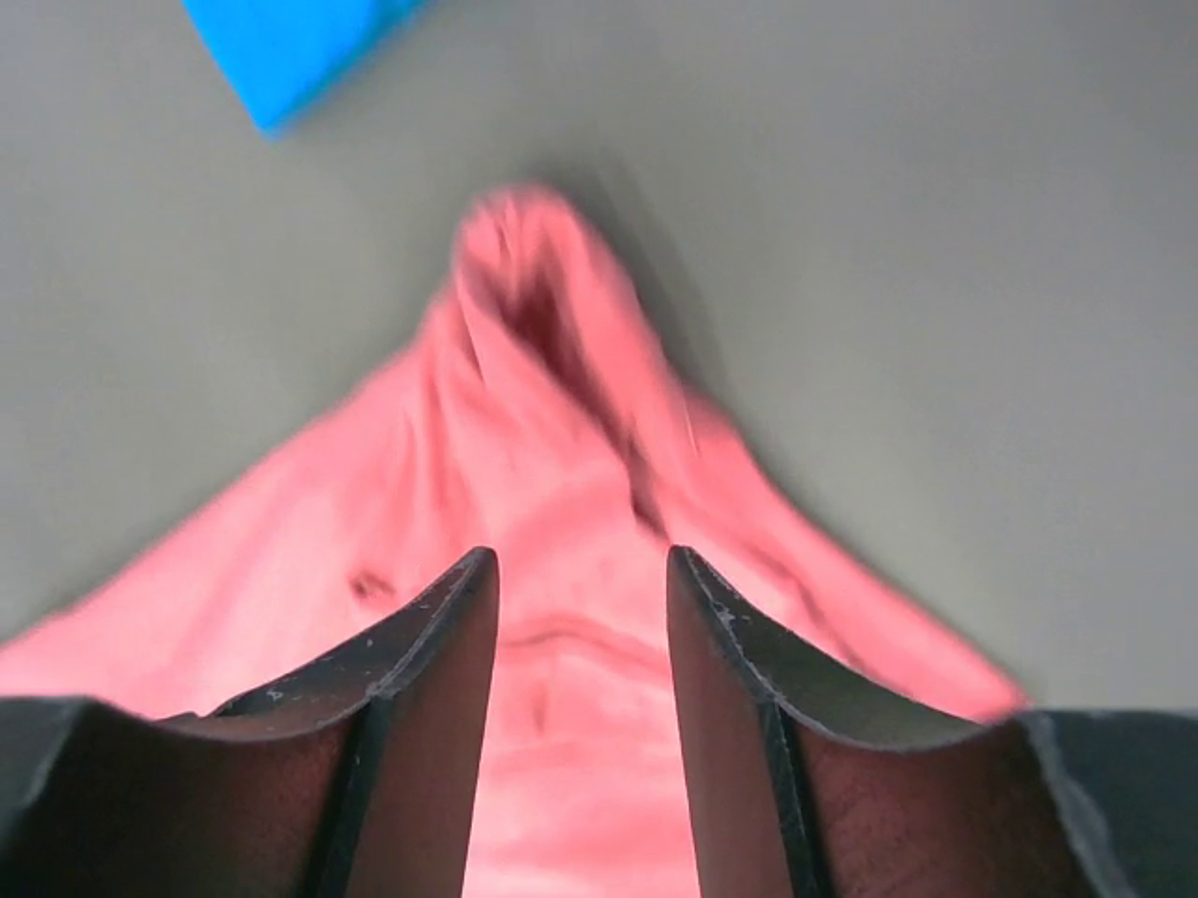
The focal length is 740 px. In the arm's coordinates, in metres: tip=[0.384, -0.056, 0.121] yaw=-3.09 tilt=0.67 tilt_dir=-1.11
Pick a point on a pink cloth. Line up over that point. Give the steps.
Pink cloth: pixel (562, 431)
Spot straight below the gripper: (670, 448)
Offset right in the image ~ -0.032 m
Offset up in the image ~ 0.006 m
Image right, in the arm's axes = (cos(yaw), sin(yaw)) = (cos(-3.09), sin(-3.09)) = (-0.999, -0.052)
Image up, in the arm's axes = (-sin(yaw), cos(yaw)) = (0.052, -0.999)
Move = offset right * image right + offset up * image up = -0.032 * (-0.999, -0.052) + 0.006 * (0.052, -0.999) = (0.032, -0.004) m
Target = tip + move = (0.384, -0.056) + (0.032, -0.004) = (0.416, -0.060) m
Length of the move = sqrt(0.032**2 + (-0.004)**2) = 0.032 m
Lined up already (within 0.02 m)? 0.032 >= 0.02, so no
